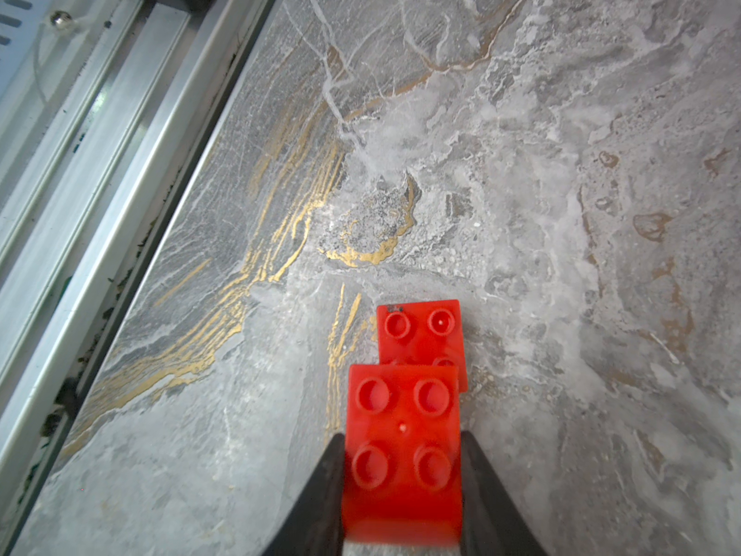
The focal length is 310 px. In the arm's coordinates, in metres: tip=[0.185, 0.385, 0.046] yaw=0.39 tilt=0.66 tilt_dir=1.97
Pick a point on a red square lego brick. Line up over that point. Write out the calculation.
Red square lego brick: pixel (400, 408)
Going straight down, the gripper lands at: (407, 451)
Offset right in the image ≈ -0.002 m
Offset up in the image ≈ 0.015 m
Image right, in the arm's axes = (cos(yaw), sin(yaw)) = (cos(0.39), sin(0.39)) = (0.925, 0.380)
Image up, in the arm's axes = (-sin(yaw), cos(yaw)) = (-0.380, 0.925)
Move = offset right × image right + offset up × image up = -0.002 × (0.925, 0.380) + 0.015 × (-0.380, 0.925) = (-0.008, 0.013) m
Goal = tip + move = (0.185, 0.385) + (-0.008, 0.013) = (0.177, 0.398) m
Distance to move = √((-0.008)² + 0.013²) = 0.015 m
Lined up already (within 0.02 m)? 0.015 < 0.02, so yes
